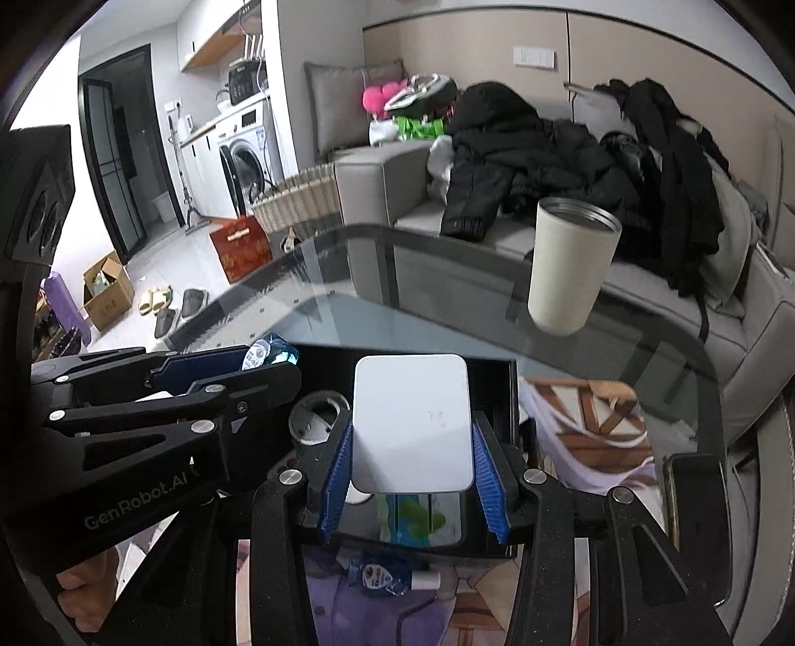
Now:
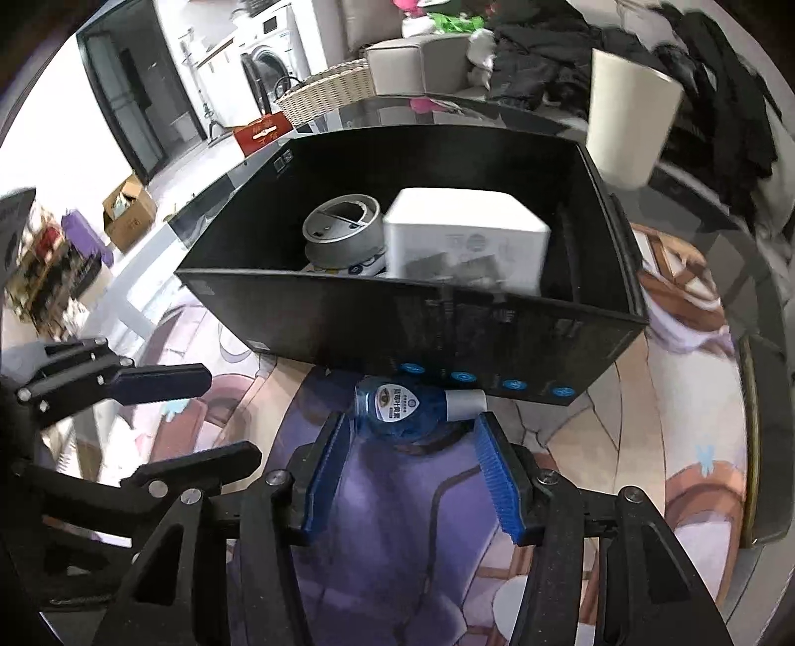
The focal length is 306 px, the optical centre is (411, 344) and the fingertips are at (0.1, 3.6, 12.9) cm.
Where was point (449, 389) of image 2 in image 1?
[414, 570]
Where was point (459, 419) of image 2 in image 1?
[420, 589]
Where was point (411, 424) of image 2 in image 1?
[386, 588]
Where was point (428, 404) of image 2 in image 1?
[398, 578]
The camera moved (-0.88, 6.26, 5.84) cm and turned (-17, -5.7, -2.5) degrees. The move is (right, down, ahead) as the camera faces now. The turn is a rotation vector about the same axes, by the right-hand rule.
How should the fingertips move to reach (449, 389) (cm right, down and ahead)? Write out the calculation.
Match in image 1: (414, 570)
Lens distortion: too large to triangulate
Depth: about 13.0 cm
Right of the camera = (x - centre x) * depth / focal length = (449 - 411) * 13.0 / 306 = 1.6 cm
Down from the camera = (y - centre y) * depth / focal length = (389 - 344) * 13.0 / 306 = 1.9 cm
From the fingertips = (right, down, depth) - fingertips = (1.6, 1.9, 13.0) - (0.1, 3.6, 12.9) = (1.5, -1.7, 0.1) cm
Between the fingers? maybe
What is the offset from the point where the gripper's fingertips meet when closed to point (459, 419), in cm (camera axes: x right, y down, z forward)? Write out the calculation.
Match in image 1: (420, 589)
Lens distortion: too large to triangulate
Depth: about 12.4 cm
Right of the camera = (x - centre x) * depth / focal length = (459 - 411) * 12.4 / 306 = 1.9 cm
Down from the camera = (y - centre y) * depth / focal length = (419 - 344) * 12.4 / 306 = 3.0 cm
From the fingertips = (right, down, depth) - fingertips = (1.9, 3.0, 12.4) - (0.1, 3.6, 12.9) = (1.8, -0.6, -0.5) cm
Between the fingers? yes
